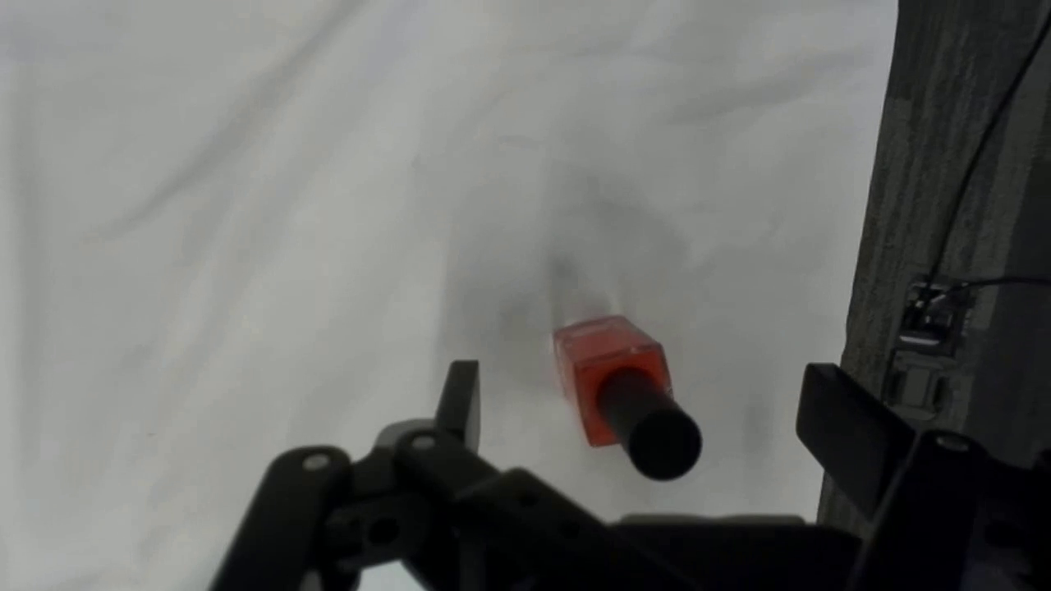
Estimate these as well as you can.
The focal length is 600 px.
width of the black cap in scene ... 16 millimeters
